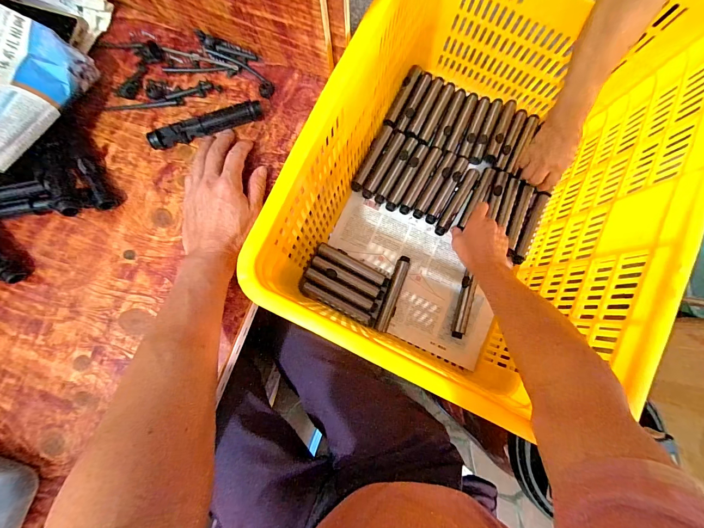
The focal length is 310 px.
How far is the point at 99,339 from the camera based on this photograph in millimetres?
372

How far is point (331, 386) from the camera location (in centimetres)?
51.1

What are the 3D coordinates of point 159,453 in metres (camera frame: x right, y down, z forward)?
(-0.128, 0.126, 0.205)

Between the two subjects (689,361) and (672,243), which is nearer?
(672,243)

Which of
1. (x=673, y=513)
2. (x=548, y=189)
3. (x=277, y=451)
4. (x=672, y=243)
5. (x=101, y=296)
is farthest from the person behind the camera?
(x=548, y=189)

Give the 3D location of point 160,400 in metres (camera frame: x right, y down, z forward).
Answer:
(-0.139, 0.100, 0.224)

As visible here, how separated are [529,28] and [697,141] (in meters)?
0.307

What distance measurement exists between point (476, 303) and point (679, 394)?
502mm

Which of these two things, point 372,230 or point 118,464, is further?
point 372,230

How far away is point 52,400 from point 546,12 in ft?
2.833

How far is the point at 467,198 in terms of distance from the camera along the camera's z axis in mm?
613

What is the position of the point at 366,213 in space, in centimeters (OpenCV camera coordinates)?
(3.0, -10.3, 62.2)

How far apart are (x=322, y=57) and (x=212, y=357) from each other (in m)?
0.364

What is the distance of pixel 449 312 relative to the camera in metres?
0.598

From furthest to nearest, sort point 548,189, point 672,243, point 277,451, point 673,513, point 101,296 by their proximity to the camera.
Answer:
point 548,189 > point 277,451 > point 101,296 > point 672,243 > point 673,513

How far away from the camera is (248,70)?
41.7 centimetres

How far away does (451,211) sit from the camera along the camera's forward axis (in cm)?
61.0

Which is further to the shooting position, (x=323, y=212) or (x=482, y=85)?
(x=482, y=85)

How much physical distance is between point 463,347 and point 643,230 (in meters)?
0.326

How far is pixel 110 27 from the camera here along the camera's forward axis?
0.407 meters

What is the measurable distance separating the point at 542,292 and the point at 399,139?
391 millimetres

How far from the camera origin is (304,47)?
367mm

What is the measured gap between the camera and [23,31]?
1.135 ft
